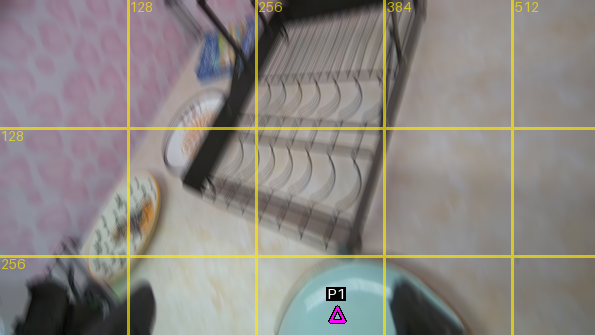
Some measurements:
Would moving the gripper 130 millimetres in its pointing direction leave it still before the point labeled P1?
no
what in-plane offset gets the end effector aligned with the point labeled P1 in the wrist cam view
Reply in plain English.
77 millimetres right and 178 millimetres down.
